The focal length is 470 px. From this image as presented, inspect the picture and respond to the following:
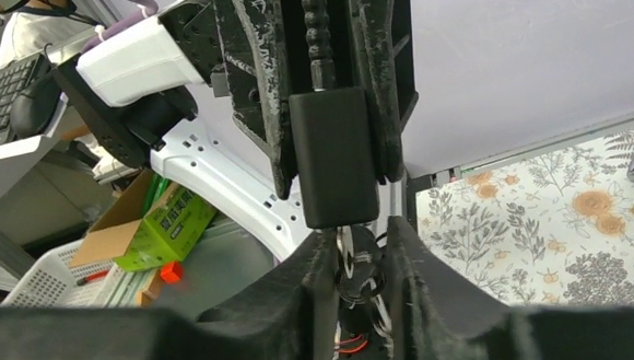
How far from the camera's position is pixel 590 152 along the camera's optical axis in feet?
1.997

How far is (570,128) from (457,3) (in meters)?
0.285

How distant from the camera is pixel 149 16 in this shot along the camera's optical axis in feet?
1.268

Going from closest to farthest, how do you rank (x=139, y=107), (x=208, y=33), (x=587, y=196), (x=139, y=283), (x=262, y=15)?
(x=262, y=15) < (x=208, y=33) < (x=139, y=107) < (x=587, y=196) < (x=139, y=283)

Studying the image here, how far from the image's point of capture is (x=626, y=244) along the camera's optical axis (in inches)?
19.12

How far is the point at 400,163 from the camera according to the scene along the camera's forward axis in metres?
0.115

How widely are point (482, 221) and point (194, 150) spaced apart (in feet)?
1.228

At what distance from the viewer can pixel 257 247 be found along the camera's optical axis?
813mm

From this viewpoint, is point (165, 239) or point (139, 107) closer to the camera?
point (139, 107)

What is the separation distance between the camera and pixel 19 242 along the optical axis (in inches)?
92.94

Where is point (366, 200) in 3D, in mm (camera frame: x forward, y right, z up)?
(109, 12, -5)

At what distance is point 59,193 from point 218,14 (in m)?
3.253

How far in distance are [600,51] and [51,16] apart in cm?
80.7

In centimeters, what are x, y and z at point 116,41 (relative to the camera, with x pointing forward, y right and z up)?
(40.9, -16.6, 11.6)

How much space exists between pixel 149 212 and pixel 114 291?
0.214 metres

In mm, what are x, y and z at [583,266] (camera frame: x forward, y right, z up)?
(495, 294, -96)

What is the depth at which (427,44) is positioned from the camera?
67.3 cm

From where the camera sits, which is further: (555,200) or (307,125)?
(555,200)

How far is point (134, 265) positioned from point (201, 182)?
1.610 ft

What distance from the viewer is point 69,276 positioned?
1.323 m

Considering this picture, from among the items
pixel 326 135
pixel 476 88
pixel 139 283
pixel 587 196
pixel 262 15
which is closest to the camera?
pixel 326 135

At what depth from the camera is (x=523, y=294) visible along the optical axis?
507 mm

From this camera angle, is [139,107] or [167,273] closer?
[139,107]
